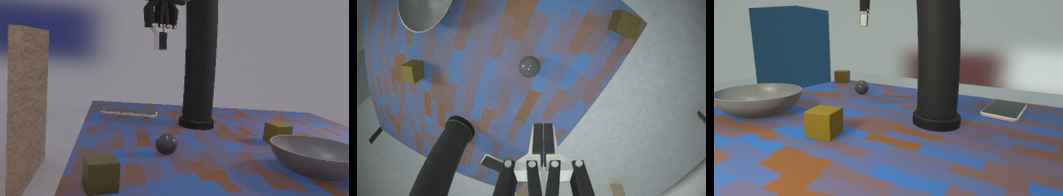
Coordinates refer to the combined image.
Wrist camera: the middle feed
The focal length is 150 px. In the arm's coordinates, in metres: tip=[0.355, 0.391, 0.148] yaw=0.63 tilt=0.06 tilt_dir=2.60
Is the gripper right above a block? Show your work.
Block: pixel (625, 23)
Where the gripper would land: (545, 64)
Error right in the picture: about 0.131 m
Error up in the picture: about 0.093 m
Picture right, in the arm's axes = (cos(yaw), sin(yaw)) = (cos(0.63), sin(0.63)) = (0.808, 0.589)
Picture up, in the arm's axes = (-sin(yaw), cos(yaw)) = (-0.589, 0.808)
Move = error right * picture right + error up * picture up = 0.131 * (0.808, 0.589) + 0.093 * (-0.589, 0.808) = (0.051, 0.152) m
New position = tip + move = (0.355, 0.391) + (0.051, 0.152) = (0.406, 0.543) m
Distance to move = sqrt(0.051^2 + 0.152^2) = 0.160 m
Lined up (within 0.02 m)? 0.160 >= 0.02, so no
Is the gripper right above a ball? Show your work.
Ball: pixel (529, 66)
Where the gripper would land: (545, 64)
Error right in the picture: about -0.026 m
Error up in the picture: about 0.007 m
Picture right, in the arm's axes = (cos(yaw), sin(yaw)) = (cos(0.63), sin(0.63)) = (0.808, 0.589)
Picture up, in the arm's axes = (-sin(yaw), cos(yaw)) = (-0.589, 0.808)
Move = error right * picture right + error up * picture up = -0.026 * (0.808, 0.589) + 0.007 * (-0.589, 0.808) = (-0.025, -0.010) m
New position = tip + move = (0.355, 0.391) + (-0.025, -0.010) = (0.330, 0.381) m
Distance to move = sqrt((-0.025)^2 + (-0.010)^2) = 0.027 m
Lined up (within 0.02 m)? 0.027 >= 0.02, so no
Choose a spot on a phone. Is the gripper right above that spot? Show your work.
Phone: pixel (492, 162)
Where the gripper would land: (545, 64)
Error right in the picture: about -0.175 m
Error up in the picture: about -0.314 m
Picture right, in the arm's axes = (cos(yaw), sin(yaw)) = (cos(0.63), sin(0.63)) = (0.808, 0.589)
Picture up, in the arm's axes = (-sin(yaw), cos(yaw)) = (-0.589, 0.808)
Move = error right * picture right + error up * picture up = -0.175 * (0.808, 0.589) + (-0.314) * (-0.589, 0.808) = (0.044, -0.357) m
New position = tip + move = (0.355, 0.391) + (0.044, -0.357) = (0.399, 0.034) m
Distance to move = sqrt(0.044^2 + (-0.357)^2) = 0.360 m
Lined up (within 0.02 m)? 0.360 >= 0.02, so no
